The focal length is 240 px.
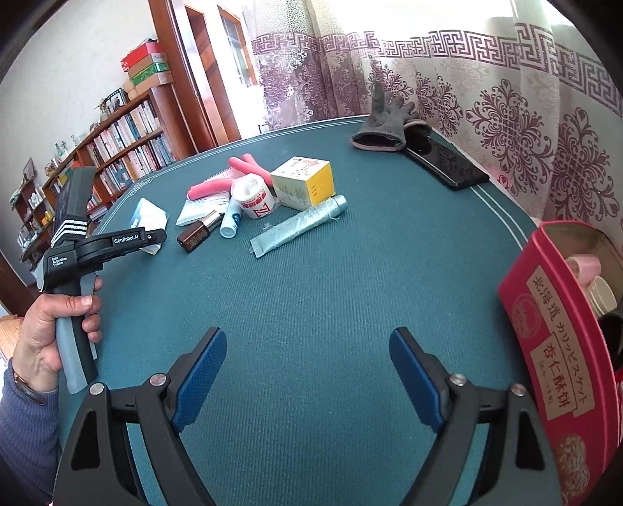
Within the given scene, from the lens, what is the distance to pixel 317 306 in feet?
0.585

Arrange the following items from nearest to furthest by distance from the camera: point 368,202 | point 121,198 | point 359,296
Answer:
point 359,296 < point 368,202 < point 121,198

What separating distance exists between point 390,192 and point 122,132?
1680 mm

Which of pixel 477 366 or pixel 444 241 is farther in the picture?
pixel 444 241

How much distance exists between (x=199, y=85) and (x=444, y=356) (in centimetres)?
170.4

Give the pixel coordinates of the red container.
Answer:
(557,350)

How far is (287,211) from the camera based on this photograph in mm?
269

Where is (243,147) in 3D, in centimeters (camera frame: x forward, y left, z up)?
(46.3, 14.0, 26.0)

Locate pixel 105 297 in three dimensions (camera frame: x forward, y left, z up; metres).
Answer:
(0.246, 0.285, -0.044)

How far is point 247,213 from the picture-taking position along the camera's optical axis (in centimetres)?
26.4

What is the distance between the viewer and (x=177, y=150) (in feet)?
3.813

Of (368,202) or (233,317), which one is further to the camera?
(368,202)

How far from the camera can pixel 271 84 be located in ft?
1.436

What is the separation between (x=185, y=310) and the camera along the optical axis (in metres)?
0.203

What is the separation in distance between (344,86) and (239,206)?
0.436 meters

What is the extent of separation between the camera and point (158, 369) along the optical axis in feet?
0.535

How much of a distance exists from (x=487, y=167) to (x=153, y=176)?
752mm

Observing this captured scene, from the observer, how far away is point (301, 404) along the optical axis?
0.432ft
